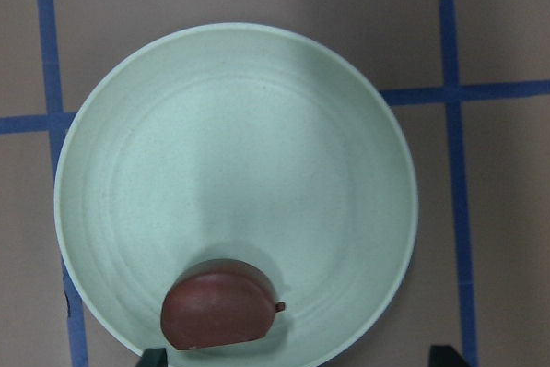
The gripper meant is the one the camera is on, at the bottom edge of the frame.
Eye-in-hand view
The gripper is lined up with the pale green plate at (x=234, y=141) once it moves 29 mm to the left and 84 mm up.
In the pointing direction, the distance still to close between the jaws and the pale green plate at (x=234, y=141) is 104 mm.
